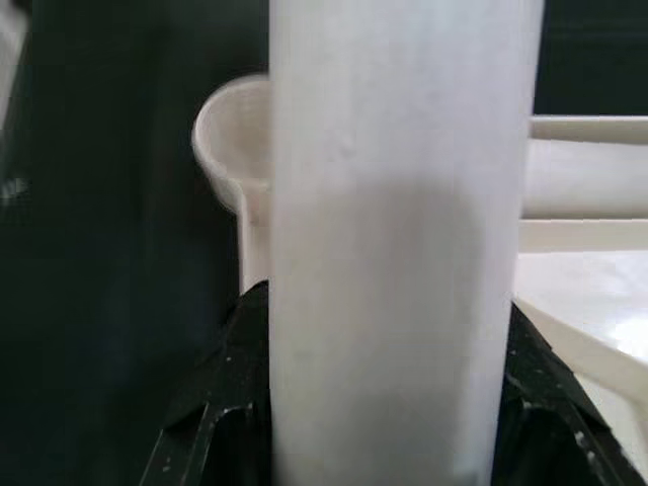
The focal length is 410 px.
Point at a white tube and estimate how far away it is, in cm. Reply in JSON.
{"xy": [401, 98], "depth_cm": 5.2}
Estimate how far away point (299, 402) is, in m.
0.059
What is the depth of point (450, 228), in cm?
5.4
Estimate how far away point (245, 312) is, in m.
0.078
